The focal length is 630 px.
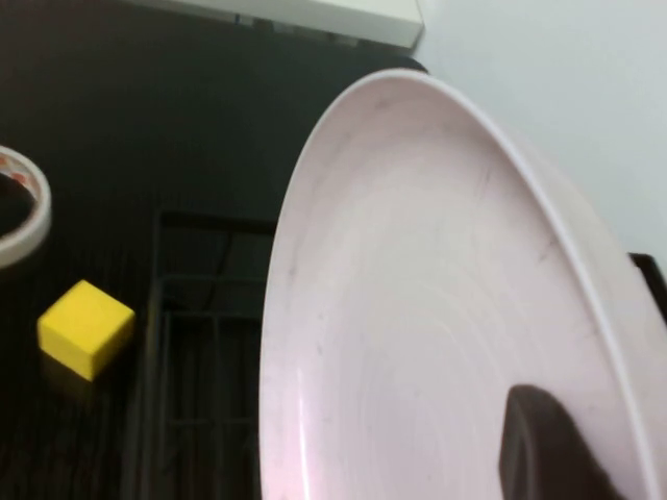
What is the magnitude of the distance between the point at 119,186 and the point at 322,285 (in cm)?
25.3

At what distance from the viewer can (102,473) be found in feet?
1.12

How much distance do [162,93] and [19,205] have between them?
0.510 feet

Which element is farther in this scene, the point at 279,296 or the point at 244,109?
the point at 244,109

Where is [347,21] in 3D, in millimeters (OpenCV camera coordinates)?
(16, -249, 652)

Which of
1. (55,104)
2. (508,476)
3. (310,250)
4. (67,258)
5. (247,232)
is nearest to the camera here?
(508,476)

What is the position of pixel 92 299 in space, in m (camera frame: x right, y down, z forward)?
(-0.136, 0.020, 0.360)

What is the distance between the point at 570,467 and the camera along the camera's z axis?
8.7cm

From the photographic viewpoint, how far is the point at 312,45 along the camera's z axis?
0.61 metres

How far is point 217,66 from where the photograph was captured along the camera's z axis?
55.4cm

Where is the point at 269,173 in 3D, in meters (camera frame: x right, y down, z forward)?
(-0.050, -0.072, 0.503)

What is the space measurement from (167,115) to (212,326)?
0.652ft

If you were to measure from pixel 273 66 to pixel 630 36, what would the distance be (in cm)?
29.5

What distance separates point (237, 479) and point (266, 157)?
261 millimetres

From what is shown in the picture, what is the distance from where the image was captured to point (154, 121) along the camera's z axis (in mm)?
498

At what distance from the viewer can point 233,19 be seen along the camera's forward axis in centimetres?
60.6

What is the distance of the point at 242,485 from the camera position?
1.142 ft

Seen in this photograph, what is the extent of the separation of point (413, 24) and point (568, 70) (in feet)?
0.76

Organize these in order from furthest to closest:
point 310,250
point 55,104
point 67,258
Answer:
point 55,104, point 67,258, point 310,250

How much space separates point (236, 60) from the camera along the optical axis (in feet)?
1.86

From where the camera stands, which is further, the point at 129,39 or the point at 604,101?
the point at 129,39

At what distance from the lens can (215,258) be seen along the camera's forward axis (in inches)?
17.40

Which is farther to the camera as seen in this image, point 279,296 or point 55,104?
point 55,104
